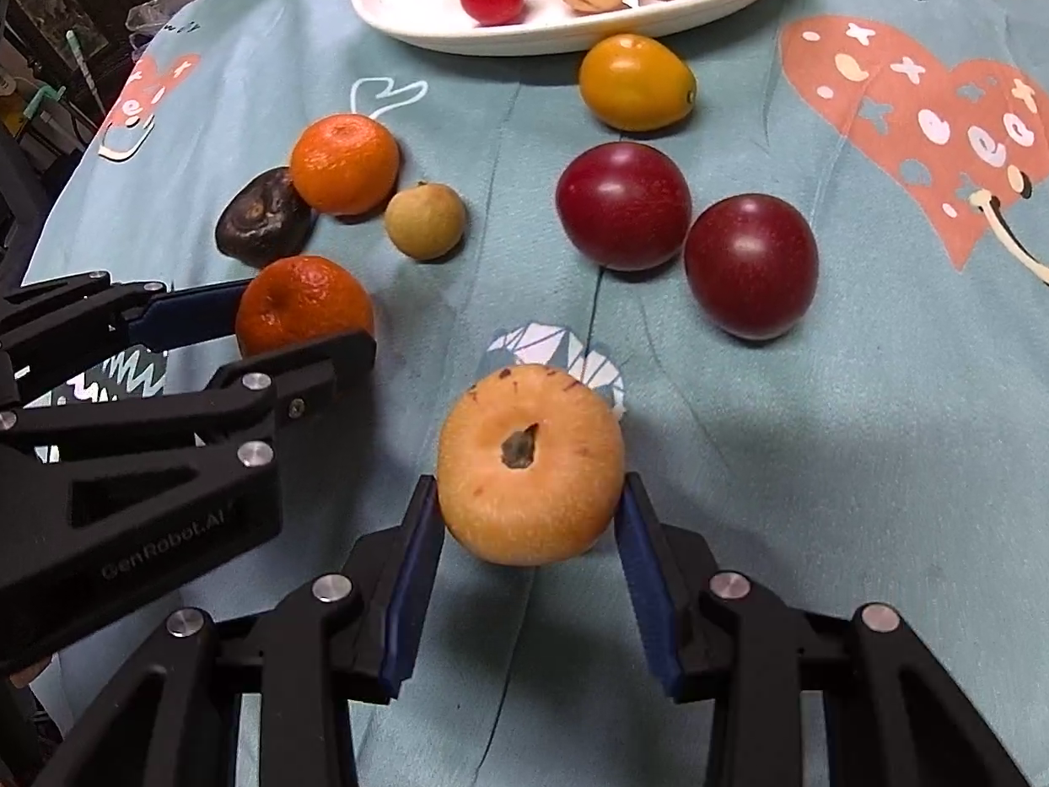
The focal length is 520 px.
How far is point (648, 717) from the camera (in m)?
0.11
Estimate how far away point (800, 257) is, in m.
0.12
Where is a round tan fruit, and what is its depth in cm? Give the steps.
Pixel: (528, 448)
Edge pixels: (530, 364), (530, 565)
Apparent span = 565 - 364 = 201 px
Physical span ≈ 4.4 cm
Distance from the camera = focal length * physical span / apparent span = 520 * 4.4 / 201 = 11.4 cm
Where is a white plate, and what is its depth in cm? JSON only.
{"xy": [415, 6], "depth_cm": 24.3}
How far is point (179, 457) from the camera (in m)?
0.07
